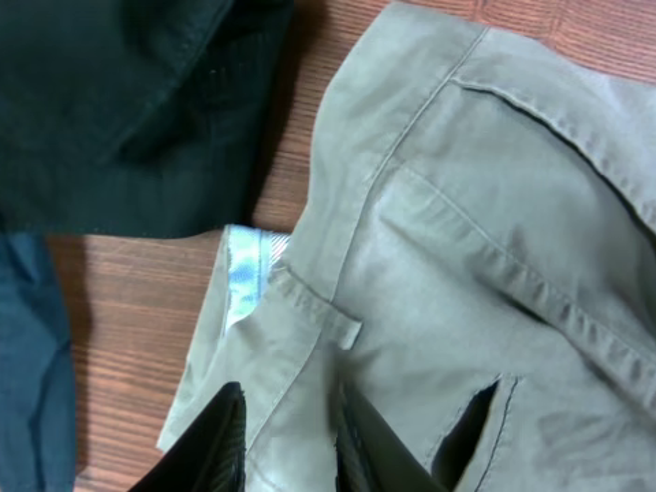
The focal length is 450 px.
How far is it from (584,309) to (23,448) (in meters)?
0.288

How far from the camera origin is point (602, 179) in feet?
0.662

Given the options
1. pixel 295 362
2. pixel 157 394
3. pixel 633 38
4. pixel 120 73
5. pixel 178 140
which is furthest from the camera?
pixel 157 394

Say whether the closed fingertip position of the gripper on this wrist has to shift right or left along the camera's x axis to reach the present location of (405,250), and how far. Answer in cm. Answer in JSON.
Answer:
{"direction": "right", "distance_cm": 4.1}

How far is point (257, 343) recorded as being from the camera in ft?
0.628

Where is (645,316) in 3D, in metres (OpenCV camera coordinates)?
(0.142, 0.032, 0.208)

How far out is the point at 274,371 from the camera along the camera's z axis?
188 millimetres

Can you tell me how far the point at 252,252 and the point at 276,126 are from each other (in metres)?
0.060

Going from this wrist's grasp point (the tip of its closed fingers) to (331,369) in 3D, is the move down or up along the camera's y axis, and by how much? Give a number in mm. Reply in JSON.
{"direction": "down", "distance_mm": 20}

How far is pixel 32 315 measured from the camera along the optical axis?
0.192m

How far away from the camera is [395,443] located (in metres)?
0.068

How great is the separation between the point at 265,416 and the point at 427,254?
0.098 metres

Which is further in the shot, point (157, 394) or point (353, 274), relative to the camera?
point (157, 394)

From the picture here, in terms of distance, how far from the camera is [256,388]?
0.614ft

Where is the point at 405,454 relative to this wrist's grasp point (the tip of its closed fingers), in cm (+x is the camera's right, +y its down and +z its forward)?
(1.9, -0.4, -3.0)

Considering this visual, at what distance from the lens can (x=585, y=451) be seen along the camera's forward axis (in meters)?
0.215

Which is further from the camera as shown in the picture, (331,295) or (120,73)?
(331,295)

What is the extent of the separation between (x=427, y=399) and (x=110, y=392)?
172 mm

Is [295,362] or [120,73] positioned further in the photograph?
[295,362]

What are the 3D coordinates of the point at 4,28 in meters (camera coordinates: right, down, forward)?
(-0.091, -0.062, 0.117)

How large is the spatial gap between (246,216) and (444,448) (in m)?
0.145

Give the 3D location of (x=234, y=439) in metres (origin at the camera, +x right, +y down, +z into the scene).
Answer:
(-0.017, 0.035, 0.078)

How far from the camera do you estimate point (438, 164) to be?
0.194 metres

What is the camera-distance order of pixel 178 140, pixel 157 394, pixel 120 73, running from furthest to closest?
1. pixel 157 394
2. pixel 178 140
3. pixel 120 73

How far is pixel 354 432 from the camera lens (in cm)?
7.2

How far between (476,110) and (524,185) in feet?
0.127

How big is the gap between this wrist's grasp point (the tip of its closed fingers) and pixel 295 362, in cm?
9.6
